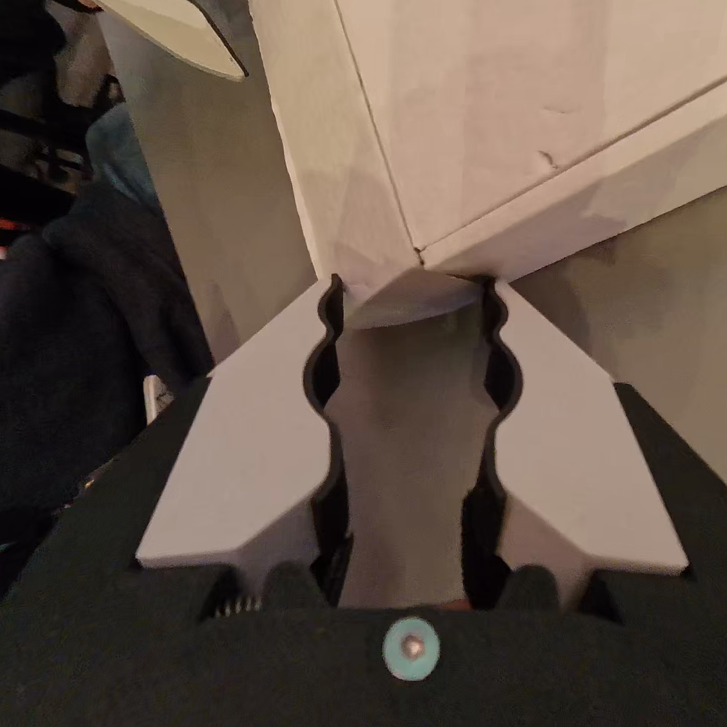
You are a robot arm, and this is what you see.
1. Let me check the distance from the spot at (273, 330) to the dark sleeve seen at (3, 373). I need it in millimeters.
212 mm
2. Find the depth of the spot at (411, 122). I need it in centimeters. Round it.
Depth: 12 cm.
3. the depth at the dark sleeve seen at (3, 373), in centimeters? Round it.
25 cm.
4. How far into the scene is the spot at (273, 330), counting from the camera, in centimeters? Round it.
I'd estimate 11 cm.
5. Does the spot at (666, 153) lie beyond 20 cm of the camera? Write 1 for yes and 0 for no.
0
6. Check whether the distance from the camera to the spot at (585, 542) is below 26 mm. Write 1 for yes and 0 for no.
0
